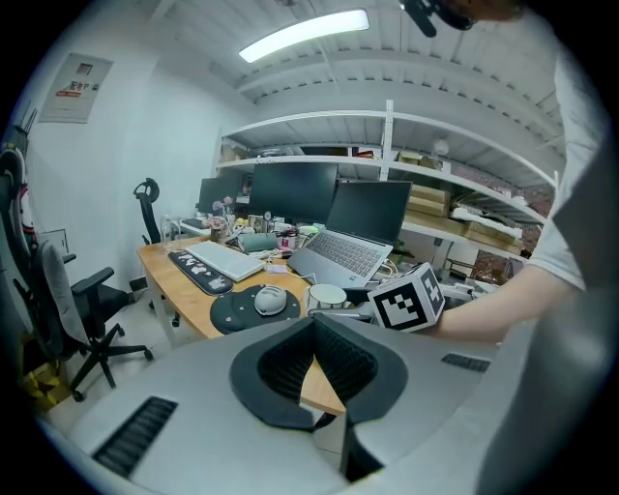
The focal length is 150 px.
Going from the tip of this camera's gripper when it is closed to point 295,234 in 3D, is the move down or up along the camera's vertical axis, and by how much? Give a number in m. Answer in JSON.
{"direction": "up", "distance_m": 0.115}

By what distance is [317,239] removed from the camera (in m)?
0.655

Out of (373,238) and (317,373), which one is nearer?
(317,373)

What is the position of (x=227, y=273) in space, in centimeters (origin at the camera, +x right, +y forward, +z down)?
(-26.9, 43.0, 8.9)

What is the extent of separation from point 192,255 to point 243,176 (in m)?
1.827

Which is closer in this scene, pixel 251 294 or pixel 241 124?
pixel 251 294

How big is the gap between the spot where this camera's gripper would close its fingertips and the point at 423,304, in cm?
11.7

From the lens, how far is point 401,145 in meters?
1.234

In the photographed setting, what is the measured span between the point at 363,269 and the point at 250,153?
2447mm

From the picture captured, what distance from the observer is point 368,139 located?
1310mm

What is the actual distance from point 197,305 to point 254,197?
2.826 feet

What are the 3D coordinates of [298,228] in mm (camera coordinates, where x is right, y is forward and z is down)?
(-72, 824, -97)

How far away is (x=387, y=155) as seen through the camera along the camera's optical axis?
885mm

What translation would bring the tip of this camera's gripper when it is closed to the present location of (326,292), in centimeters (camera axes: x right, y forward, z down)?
(2.2, 16.8, 3.9)

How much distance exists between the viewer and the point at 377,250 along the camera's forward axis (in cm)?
45.1

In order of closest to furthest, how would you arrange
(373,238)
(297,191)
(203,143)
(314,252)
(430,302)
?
1. (430,302)
2. (373,238)
3. (314,252)
4. (297,191)
5. (203,143)

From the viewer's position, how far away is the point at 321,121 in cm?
110.8

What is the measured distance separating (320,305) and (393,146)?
183.0cm

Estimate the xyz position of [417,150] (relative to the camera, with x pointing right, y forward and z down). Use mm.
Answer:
(1160, 1212, -1043)

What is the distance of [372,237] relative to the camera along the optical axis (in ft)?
1.626

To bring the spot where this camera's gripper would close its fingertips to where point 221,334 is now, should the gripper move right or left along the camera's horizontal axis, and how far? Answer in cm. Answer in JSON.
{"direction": "left", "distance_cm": 18.4}

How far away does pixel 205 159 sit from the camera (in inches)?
57.54

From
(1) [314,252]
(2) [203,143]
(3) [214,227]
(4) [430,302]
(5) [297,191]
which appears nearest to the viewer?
(4) [430,302]

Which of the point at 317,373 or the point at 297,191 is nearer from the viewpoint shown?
the point at 317,373

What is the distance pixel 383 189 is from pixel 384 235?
7.24 inches

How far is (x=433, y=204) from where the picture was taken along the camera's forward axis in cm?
84.4

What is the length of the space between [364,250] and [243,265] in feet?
1.401
